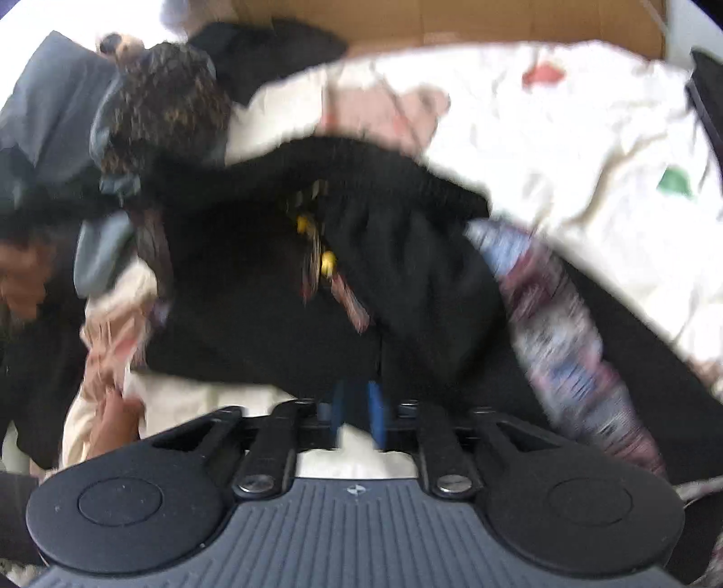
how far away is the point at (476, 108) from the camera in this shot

25.5 cm

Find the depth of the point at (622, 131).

20.4 cm

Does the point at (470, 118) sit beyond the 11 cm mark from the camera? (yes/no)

Yes

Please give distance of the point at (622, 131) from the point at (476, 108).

14.3 cm

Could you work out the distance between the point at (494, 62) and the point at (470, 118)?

11.4 cm

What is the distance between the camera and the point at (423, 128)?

26.0 cm

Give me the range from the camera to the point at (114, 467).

5.0 cm

